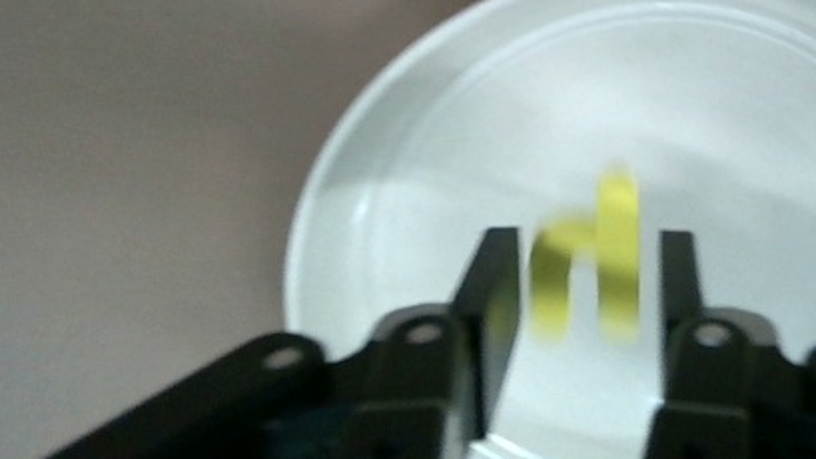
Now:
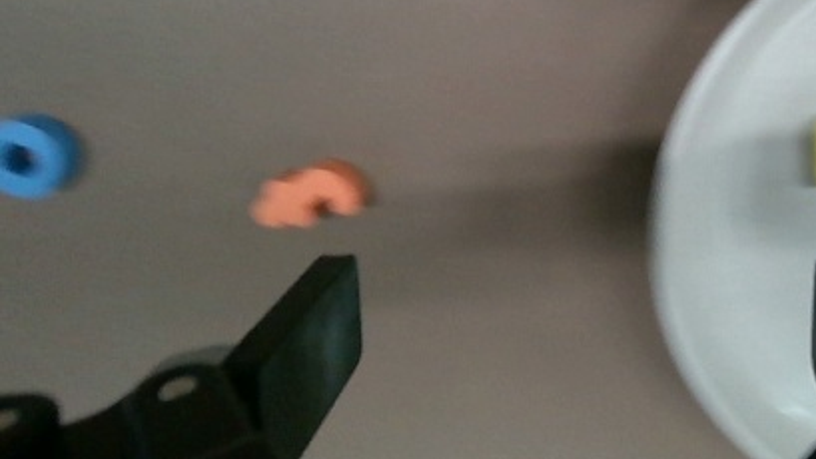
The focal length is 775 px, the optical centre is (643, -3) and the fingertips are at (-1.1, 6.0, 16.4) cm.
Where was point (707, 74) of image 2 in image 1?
[457, 21]
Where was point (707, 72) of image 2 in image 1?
[458, 19]
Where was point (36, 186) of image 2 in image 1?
out of view
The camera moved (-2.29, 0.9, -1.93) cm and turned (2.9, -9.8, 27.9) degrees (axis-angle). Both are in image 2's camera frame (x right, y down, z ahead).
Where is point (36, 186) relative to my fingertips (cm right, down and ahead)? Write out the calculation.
Match in image 1: out of view, so can't triangulate
Estimated depth ≈ 23.6 cm
Right of the camera ≈ -18.7 cm
Down from the camera ≈ 5.8 cm
From the fingertips = (right, down, depth) - fingertips = (-18.7, 5.8, 23.6) - (-1.1, 6.0, 16.4) = (-17.6, -0.2, 7.2) cm
Between the fingers? no
